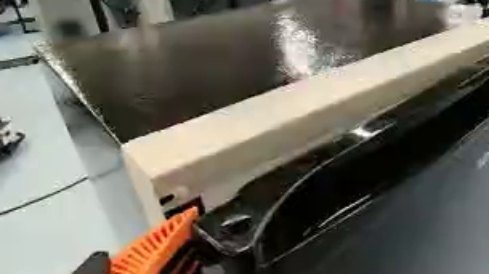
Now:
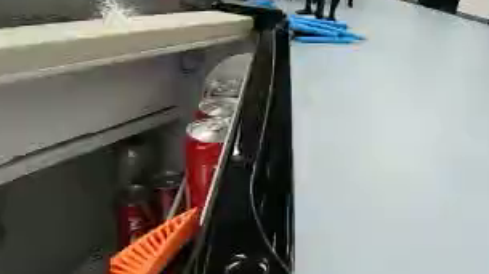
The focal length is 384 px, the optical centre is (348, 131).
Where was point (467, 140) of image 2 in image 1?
out of view
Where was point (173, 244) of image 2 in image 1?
on the gripper
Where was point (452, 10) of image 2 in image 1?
out of view
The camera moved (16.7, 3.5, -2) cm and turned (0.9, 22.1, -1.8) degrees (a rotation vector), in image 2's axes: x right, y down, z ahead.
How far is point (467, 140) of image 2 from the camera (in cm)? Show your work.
Same point in image 1: out of view, so can't triangulate
Estimated depth ≈ 223.8 cm
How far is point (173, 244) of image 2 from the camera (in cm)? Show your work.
Same point in image 1: it moves with the camera, so can't triangulate
Estimated depth ≈ 15.2 cm
